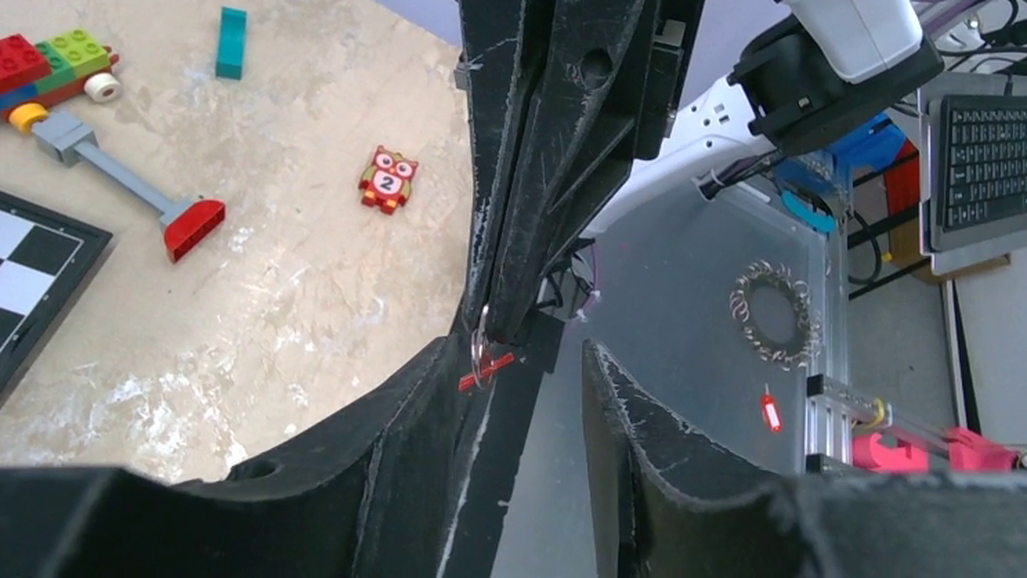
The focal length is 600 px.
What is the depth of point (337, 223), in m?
0.630
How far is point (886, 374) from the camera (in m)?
2.277
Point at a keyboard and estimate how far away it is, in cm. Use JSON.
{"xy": [1004, 134], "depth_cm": 61.7}
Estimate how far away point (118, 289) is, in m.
0.514
